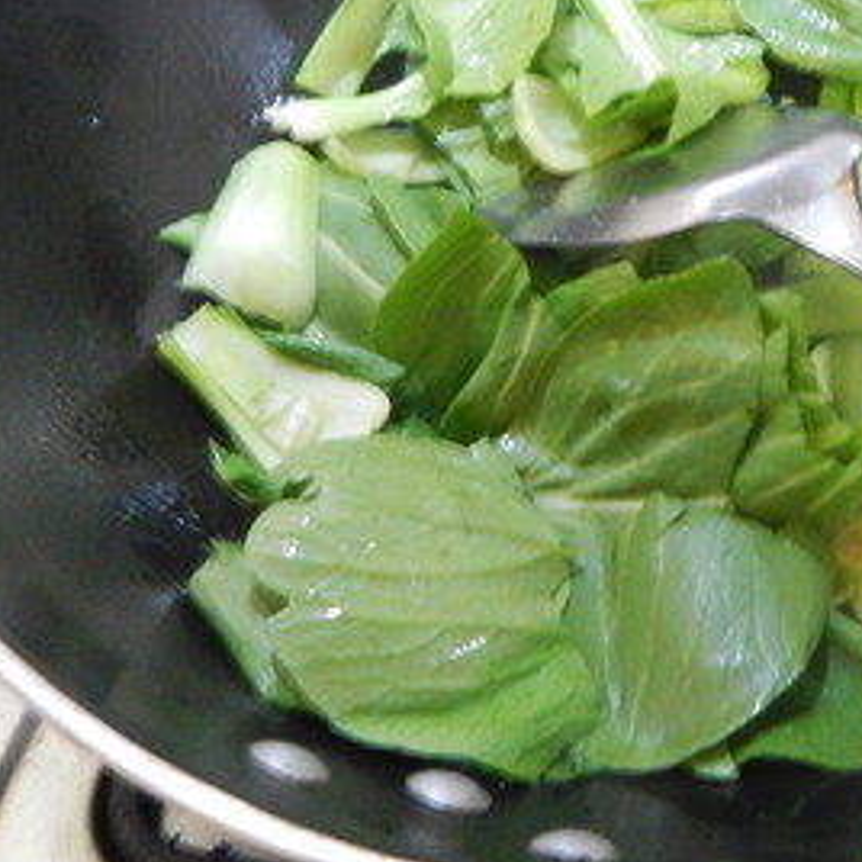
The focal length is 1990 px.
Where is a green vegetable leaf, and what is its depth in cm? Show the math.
Position in the image: (426, 606)
Edges: (287, 464), (564, 747)
Span in the image = √((564 − 287)² + (747 − 464)²) = 396 px
True span ≈ 7.4 cm
Depth = focal length × true span / span in the image = 1990 × 7.4 / 396 = 37.2 cm
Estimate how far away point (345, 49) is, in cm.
47.3
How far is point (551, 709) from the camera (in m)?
0.369
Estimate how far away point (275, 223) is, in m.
0.437
